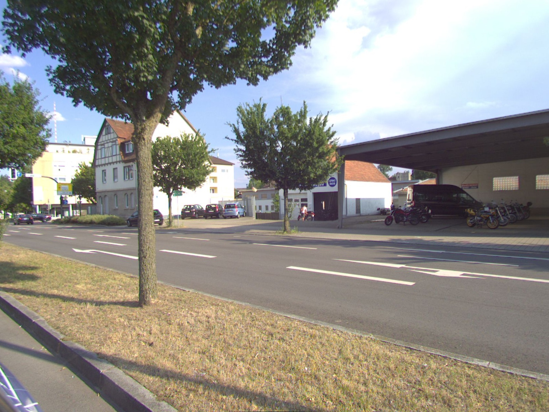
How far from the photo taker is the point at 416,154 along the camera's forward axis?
21548mm

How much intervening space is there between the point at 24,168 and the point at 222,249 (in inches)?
302

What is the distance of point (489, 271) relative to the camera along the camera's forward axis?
24.8 ft

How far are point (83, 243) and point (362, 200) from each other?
25.6m

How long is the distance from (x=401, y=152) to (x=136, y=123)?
20.7 metres

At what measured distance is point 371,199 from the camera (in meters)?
36.1

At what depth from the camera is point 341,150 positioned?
20484mm

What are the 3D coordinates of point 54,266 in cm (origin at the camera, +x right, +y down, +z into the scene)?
(-548, 146, 854)

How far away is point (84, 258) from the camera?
35.1 ft

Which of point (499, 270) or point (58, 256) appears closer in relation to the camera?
point (499, 270)

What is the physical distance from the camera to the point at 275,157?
64.3ft

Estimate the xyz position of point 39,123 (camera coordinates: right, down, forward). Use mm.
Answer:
(-8591, -2932, 12545)

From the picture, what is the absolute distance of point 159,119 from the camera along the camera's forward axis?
14.2ft

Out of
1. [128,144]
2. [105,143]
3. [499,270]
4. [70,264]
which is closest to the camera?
[499,270]

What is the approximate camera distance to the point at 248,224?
28947mm

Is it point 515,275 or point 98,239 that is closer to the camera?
point 515,275

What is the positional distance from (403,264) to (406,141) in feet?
36.5

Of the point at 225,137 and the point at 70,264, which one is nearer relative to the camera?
the point at 70,264

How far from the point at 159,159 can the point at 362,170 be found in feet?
72.3

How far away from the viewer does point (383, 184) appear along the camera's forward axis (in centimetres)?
3852

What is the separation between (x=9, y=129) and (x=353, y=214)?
2740cm

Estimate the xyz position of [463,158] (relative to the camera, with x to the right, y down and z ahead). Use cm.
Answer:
(1491, -365, 2698)

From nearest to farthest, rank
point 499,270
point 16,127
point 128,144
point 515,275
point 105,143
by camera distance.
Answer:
point 515,275 → point 499,270 → point 16,127 → point 128,144 → point 105,143
